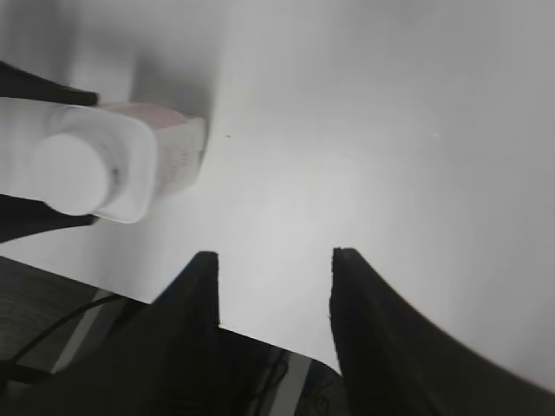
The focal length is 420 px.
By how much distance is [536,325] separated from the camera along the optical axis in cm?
30.8

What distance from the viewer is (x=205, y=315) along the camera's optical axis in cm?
10.1

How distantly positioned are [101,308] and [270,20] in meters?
0.640

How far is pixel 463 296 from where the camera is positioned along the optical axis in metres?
0.311

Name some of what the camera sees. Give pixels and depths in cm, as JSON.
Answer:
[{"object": "bottle", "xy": [122, 169], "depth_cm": 19.5}]

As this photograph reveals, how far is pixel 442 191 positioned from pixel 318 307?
128 mm

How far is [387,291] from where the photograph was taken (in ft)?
0.307

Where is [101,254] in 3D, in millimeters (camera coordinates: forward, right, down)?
(353, -147, 51)

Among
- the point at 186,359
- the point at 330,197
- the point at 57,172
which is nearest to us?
the point at 186,359

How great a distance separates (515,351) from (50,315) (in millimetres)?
1405

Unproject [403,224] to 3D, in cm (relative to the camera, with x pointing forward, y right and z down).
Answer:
(30.4, 8.9, 2.3)

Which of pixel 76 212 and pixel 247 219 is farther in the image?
pixel 247 219

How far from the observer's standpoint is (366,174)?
11.78 inches

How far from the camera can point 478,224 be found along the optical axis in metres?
0.296

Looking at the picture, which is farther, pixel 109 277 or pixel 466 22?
pixel 109 277

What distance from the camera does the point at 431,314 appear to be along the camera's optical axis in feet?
1.047

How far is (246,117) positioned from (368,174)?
0.096 m

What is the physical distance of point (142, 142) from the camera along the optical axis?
21.1 cm
